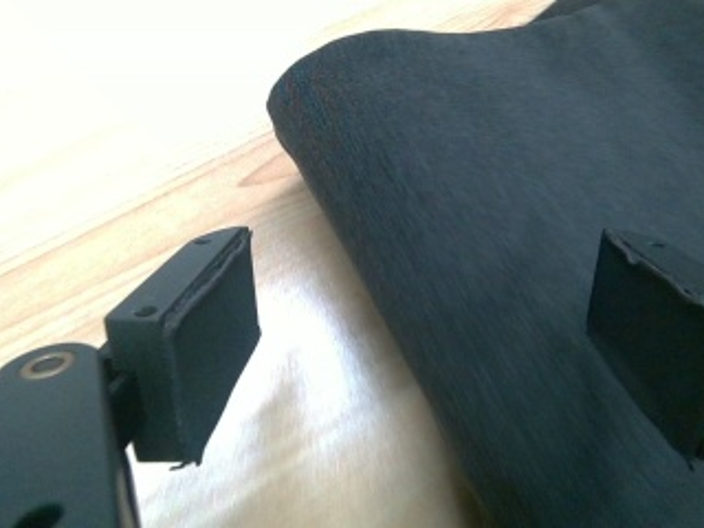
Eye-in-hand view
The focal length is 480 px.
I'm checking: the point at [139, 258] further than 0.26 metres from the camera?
No

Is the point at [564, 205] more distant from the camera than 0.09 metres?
Yes

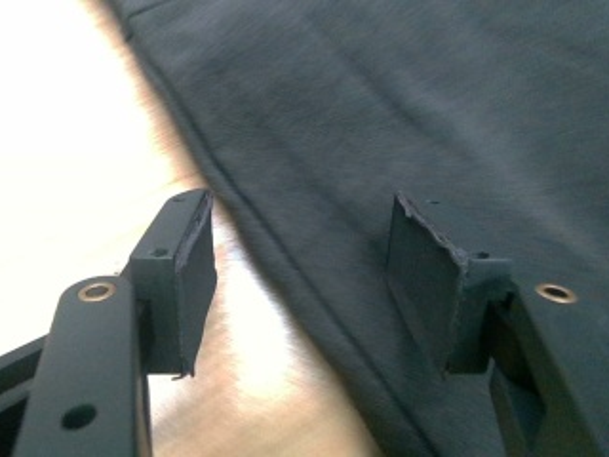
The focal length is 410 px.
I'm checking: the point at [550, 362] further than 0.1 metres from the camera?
No

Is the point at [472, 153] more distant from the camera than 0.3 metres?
No

